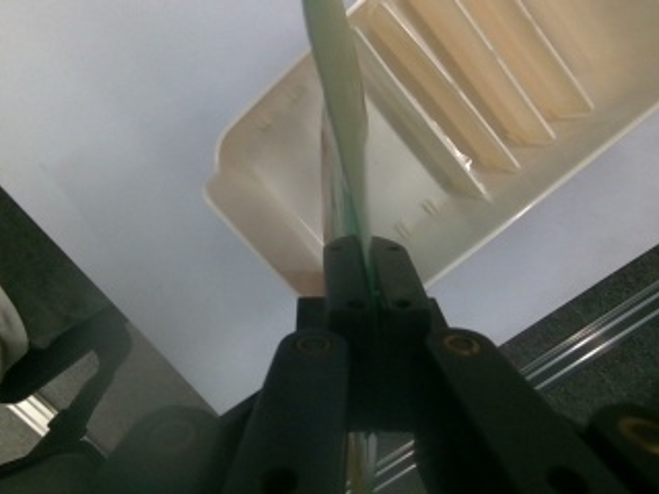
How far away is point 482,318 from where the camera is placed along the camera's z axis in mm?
361

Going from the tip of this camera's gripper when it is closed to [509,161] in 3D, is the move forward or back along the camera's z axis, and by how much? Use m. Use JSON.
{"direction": "forward", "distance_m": 0.168}

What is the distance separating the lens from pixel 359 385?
8.4 cm

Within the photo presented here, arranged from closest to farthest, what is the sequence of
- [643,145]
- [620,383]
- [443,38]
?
[443,38] < [643,145] < [620,383]

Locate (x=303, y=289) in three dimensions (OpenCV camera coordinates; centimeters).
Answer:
(-1.5, 2.5, 26.9)

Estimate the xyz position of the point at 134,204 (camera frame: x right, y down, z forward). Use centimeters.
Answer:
(-14.7, -3.2, 33.6)

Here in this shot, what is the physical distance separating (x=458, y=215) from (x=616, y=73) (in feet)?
0.399

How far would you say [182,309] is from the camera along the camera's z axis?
36.2 cm

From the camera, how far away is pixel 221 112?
31.6 centimetres

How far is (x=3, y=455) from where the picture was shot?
1.237 metres

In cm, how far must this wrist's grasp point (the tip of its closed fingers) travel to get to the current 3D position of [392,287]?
2.1

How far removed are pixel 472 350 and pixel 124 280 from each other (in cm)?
33.9

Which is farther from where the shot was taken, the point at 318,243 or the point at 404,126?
the point at 318,243

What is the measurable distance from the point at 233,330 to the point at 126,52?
220 mm

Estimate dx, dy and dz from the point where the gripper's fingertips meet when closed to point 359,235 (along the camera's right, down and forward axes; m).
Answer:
(0.001, -0.010, 0.016)

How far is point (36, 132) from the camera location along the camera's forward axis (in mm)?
321

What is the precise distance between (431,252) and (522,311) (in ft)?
0.410

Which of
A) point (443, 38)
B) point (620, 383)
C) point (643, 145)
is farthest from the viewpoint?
point (620, 383)

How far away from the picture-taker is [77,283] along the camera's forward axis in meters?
0.497

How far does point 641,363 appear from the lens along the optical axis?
1.161 metres

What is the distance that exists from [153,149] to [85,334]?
0.376m

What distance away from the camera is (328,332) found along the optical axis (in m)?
0.079

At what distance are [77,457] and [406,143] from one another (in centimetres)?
37.8

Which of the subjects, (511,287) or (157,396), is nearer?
(511,287)

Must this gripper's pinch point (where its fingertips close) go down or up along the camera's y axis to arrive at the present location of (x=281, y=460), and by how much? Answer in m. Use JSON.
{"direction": "down", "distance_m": 0.018}

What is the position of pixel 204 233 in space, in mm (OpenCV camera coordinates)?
(-96, -10, 342)

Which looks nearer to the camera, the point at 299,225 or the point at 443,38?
the point at 443,38
